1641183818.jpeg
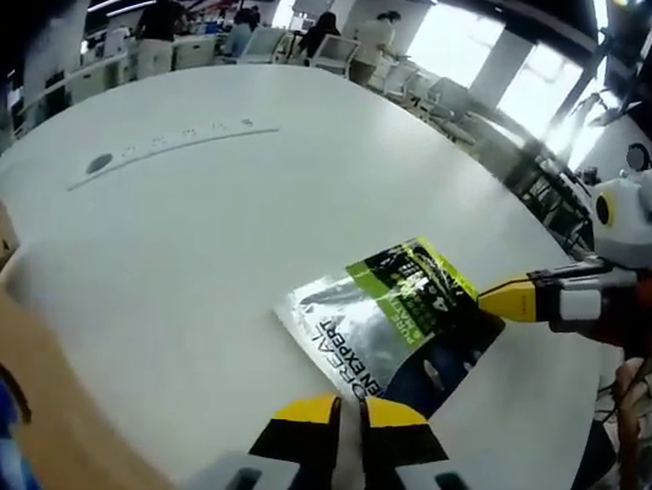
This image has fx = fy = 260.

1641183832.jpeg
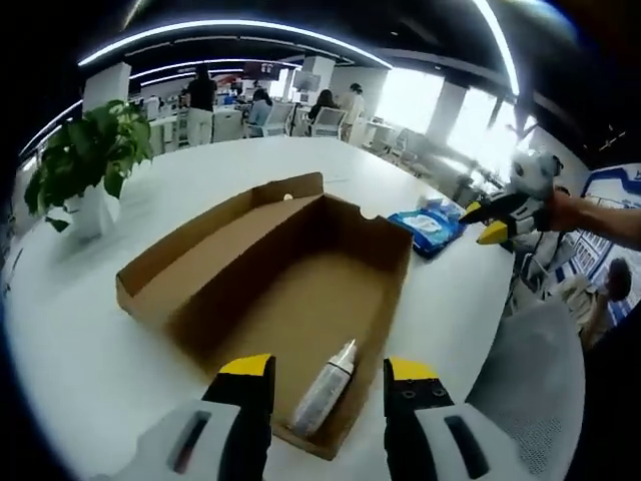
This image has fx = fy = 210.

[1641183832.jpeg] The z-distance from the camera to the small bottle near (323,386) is 0.17 m.
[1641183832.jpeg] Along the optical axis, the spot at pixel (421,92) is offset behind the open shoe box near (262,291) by 2.76 m.
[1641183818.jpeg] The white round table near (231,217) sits 0.20 m from the camera.
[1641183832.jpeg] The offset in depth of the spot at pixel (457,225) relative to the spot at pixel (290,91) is -2.11 m.
